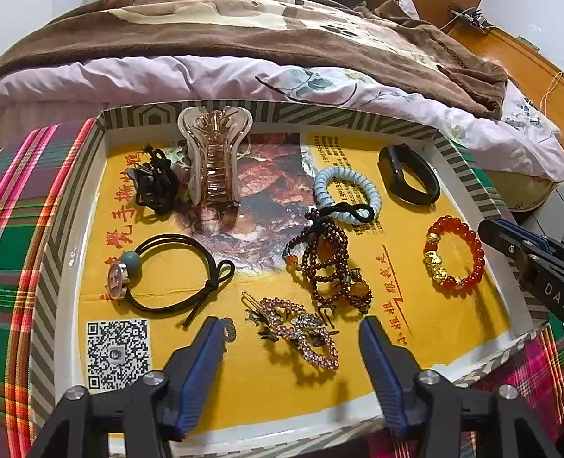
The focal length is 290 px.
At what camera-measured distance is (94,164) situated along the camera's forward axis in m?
0.17

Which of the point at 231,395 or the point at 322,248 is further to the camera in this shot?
the point at 322,248

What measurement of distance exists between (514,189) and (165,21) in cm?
113.0

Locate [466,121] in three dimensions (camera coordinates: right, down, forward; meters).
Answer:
(0.460, -0.282, 0.575)

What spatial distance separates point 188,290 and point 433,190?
0.21 metres

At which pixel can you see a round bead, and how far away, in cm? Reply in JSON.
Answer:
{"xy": [131, 263], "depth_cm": 13.7}

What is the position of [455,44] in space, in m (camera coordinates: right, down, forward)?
(0.893, -1.001, 1.059)

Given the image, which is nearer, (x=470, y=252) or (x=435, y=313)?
(x=435, y=313)

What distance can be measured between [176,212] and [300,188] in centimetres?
8.8

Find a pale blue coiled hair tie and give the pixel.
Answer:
(346, 192)

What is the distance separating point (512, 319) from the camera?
17.2 centimetres

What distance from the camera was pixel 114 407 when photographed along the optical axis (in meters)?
0.06

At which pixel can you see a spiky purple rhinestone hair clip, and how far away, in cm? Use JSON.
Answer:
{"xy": [297, 331], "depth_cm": 13.9}

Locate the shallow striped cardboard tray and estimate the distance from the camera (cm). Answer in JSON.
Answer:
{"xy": [65, 220], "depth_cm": 13.1}

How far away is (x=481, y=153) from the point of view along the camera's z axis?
0.58 metres

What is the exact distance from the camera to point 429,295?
0.17 meters

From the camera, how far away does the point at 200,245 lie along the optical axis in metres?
0.16

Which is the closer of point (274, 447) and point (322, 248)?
point (274, 447)

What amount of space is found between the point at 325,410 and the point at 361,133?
235 mm

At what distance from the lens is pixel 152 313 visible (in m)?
0.13

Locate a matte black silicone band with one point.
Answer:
(408, 176)

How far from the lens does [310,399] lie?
0.12m

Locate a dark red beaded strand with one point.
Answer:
(329, 266)
